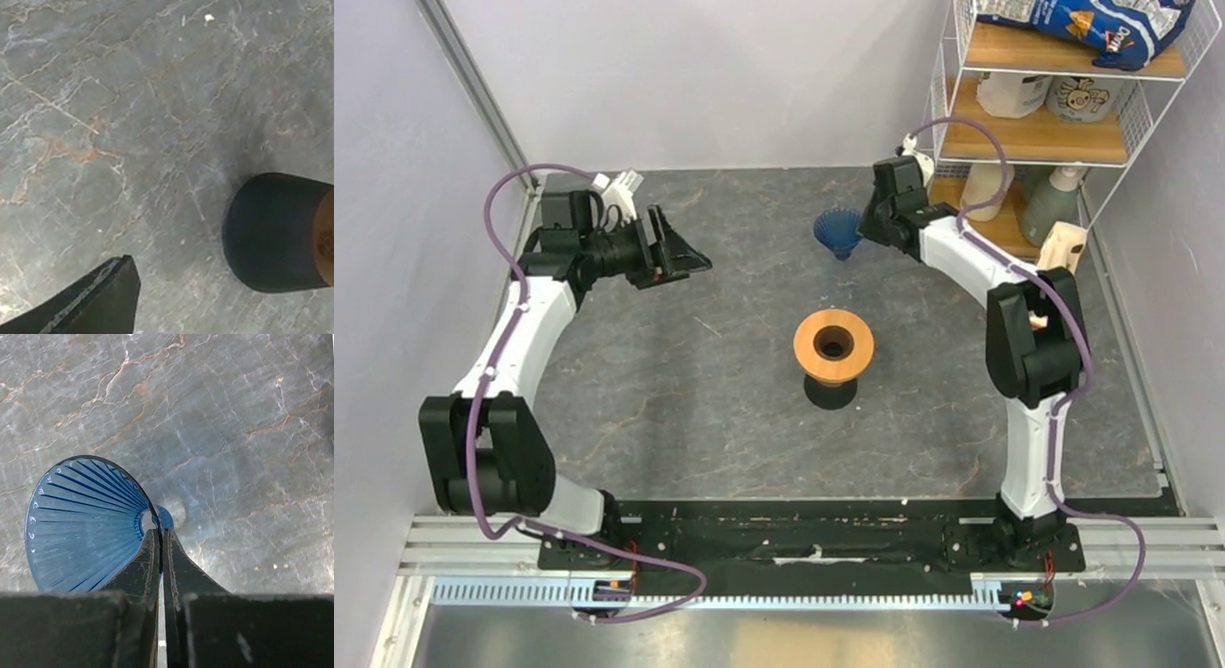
From the viewpoint of this photo, the spot at (135, 66) is 38.4 cm away.
Of the dark vessel located at (274, 232) and the spot at (327, 330), the camera is closer to the dark vessel located at (274, 232).
The distance from the camera to the spot at (100, 109) is 36.8 cm.
